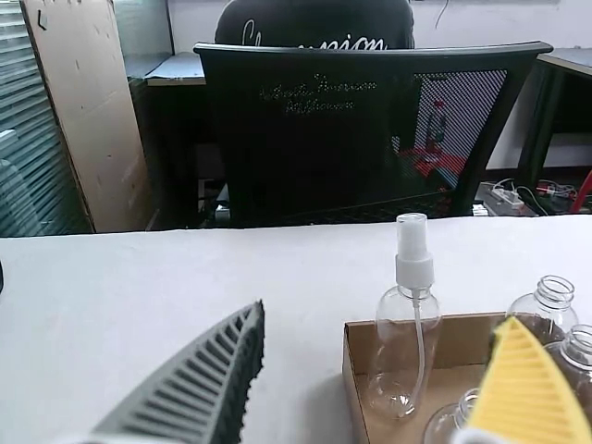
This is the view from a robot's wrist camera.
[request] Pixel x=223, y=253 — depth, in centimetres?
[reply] About 56 centimetres from the camera.
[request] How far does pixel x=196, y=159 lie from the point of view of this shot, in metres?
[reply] Roughly 1.90 metres from the viewpoint.
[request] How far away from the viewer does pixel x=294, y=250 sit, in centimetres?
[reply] Maybe 57 centimetres.
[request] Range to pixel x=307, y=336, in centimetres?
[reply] 44 centimetres.
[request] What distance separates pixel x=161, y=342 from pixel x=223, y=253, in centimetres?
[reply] The distance is about 16 centimetres.
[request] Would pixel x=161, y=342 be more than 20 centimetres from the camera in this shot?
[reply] yep
